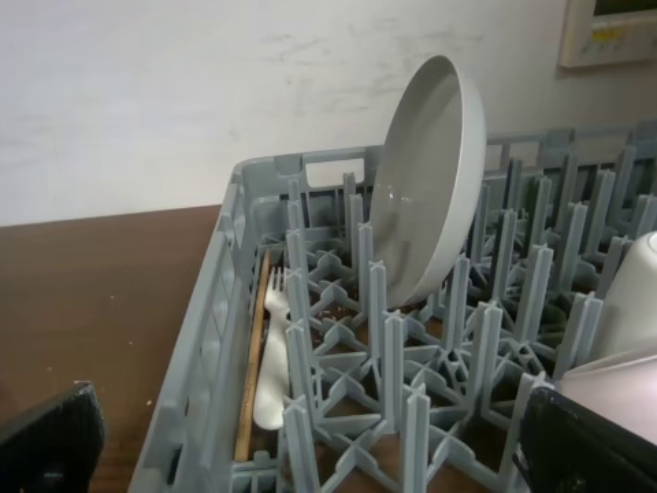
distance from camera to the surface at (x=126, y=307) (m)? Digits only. 0.429
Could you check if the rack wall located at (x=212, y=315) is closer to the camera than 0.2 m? no
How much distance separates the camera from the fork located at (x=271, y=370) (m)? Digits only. 0.304
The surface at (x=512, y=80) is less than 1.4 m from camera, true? yes
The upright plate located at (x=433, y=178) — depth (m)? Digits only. 0.349
